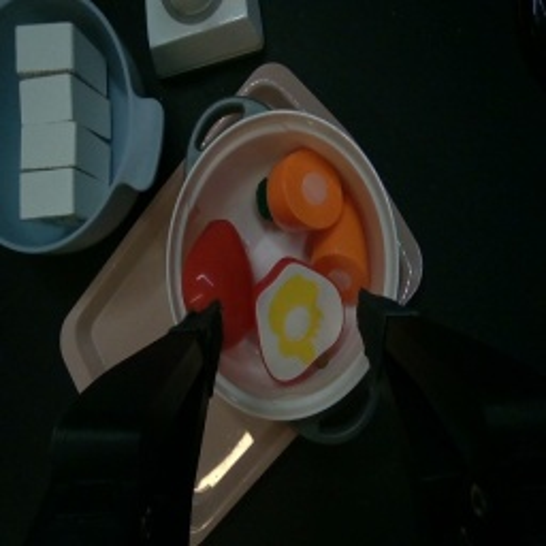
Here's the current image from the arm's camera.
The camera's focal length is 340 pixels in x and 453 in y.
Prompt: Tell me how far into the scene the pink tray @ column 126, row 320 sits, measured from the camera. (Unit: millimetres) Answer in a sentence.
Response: The pink tray @ column 126, row 320 is at a depth of 314 mm.

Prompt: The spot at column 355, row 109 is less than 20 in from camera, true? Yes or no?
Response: Yes.

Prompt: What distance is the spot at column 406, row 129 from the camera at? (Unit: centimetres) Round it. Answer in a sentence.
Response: The spot at column 406, row 129 sits 29 cm from the camera.

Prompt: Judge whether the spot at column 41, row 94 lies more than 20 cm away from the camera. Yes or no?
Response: Yes.

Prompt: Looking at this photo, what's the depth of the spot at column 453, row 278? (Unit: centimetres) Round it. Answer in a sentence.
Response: The spot at column 453, row 278 is at a depth of 28 cm.

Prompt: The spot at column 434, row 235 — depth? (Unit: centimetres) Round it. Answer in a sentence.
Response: In camera coordinates, the spot at column 434, row 235 has a depth of 28 cm.

